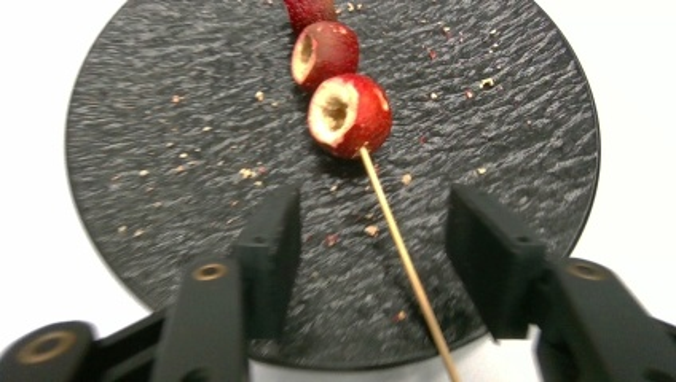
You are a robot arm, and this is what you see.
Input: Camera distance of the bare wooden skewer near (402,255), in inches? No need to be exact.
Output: 5 inches
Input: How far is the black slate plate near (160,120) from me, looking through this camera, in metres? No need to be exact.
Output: 0.14 metres
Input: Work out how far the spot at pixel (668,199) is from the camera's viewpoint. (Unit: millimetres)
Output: 151 millimetres
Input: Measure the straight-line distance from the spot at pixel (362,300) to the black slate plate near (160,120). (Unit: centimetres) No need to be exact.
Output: 11 centimetres
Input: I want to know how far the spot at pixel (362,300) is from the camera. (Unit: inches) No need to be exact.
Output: 4 inches
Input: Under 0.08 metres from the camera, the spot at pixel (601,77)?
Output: nope
